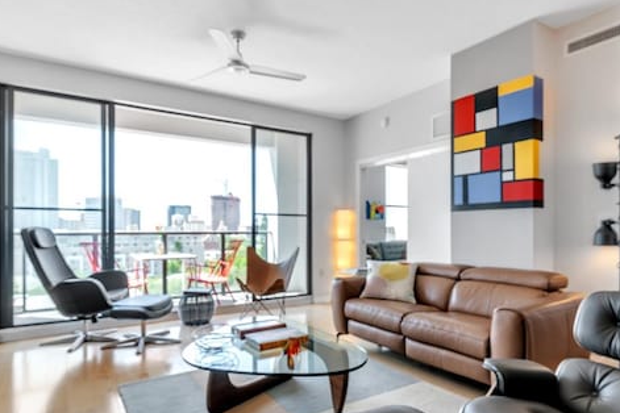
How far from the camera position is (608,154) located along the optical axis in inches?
124

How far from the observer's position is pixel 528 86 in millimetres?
3382

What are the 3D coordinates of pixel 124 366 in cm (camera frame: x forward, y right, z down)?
(310, -151, 131)

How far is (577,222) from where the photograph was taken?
3319mm

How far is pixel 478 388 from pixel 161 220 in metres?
4.38

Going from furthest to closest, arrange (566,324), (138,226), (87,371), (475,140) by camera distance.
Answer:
(138,226) → (475,140) → (87,371) → (566,324)

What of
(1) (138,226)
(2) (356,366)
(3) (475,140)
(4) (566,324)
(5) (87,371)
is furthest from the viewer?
(1) (138,226)

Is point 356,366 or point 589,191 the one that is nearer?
point 356,366

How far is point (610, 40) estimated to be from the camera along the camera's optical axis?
3.18 meters

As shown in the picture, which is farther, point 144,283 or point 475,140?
point 144,283

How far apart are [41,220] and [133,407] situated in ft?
9.01

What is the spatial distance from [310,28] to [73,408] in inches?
133

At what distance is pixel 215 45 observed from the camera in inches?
149

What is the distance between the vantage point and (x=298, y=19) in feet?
11.0

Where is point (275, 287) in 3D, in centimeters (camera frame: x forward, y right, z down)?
(448, -40, 95)

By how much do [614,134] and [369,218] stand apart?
3489 mm

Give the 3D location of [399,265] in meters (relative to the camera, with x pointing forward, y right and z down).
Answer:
(3.73, 0.86, 0.57)

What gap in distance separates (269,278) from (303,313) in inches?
34.3

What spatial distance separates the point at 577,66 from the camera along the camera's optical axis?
3.39 metres

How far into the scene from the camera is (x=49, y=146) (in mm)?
4220

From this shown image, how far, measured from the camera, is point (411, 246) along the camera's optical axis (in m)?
5.73

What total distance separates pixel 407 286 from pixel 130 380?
2.41 meters

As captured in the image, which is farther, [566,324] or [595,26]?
[595,26]
